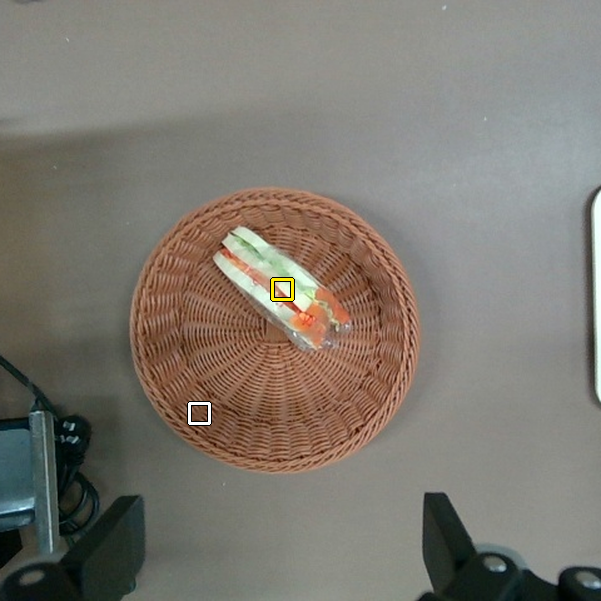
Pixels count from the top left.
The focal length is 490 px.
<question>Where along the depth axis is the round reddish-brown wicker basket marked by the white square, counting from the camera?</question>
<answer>51.2 cm</answer>
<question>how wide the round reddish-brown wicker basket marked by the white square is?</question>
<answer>28.9 cm</answer>
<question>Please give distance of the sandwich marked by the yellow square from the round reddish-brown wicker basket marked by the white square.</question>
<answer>17.4 cm</answer>
